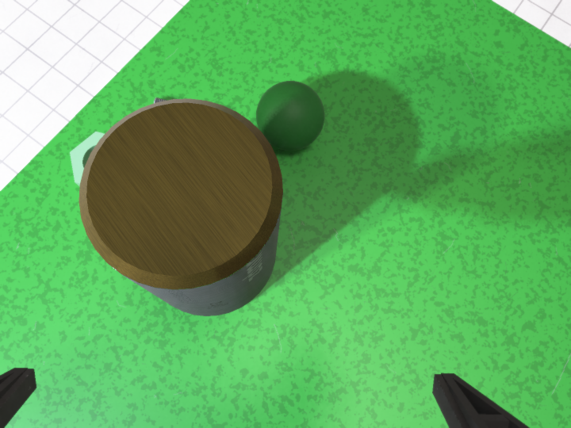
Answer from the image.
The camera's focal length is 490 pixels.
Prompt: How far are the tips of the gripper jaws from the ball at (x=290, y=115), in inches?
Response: 7.1 in.

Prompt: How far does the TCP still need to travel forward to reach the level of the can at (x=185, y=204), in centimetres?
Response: 7.1 cm.

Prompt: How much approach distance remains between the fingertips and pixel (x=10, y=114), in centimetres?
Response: 20.9 cm.

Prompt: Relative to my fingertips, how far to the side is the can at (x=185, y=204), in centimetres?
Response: 2.4 cm to the left.

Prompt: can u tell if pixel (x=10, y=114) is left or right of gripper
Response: Left.

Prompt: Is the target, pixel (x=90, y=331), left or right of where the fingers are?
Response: Left.

